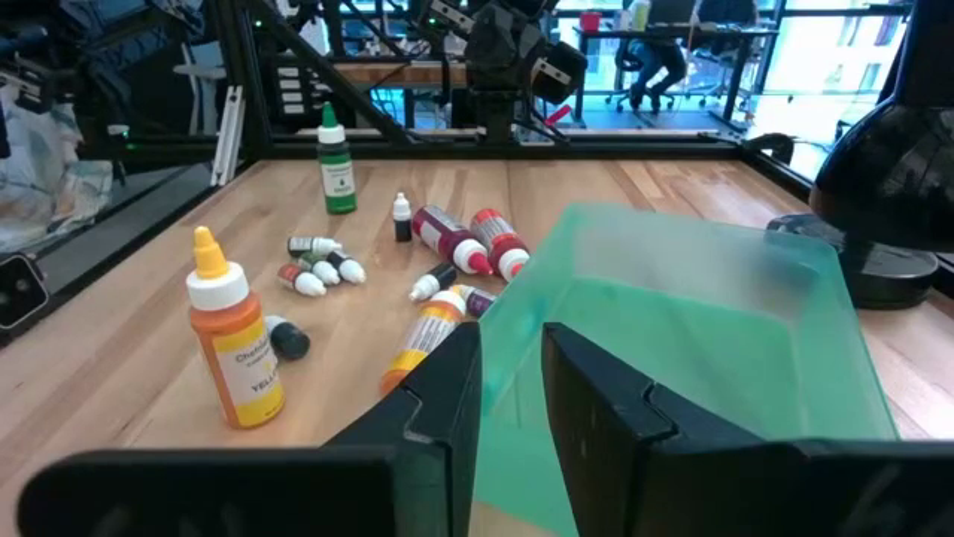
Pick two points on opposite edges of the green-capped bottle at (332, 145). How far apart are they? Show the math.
Real size: about 11.8 cm
Edges: (327, 103), (342, 212)
Size in pixels = sqrt((342 - 327)^2 + (212 - 103)^2) = 110 px
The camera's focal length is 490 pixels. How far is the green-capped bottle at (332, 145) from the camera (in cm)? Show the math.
Depth = focal length * real size / size in pixels = 490 * 11.8 / 110 = 52.6 cm
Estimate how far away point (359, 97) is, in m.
0.67
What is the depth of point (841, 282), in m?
0.29
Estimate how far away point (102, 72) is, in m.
0.69
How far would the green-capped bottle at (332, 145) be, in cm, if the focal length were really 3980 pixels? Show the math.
Depth = focal length * real size / size in pixels = 3980 * 11.8 / 110 = 426.9 cm
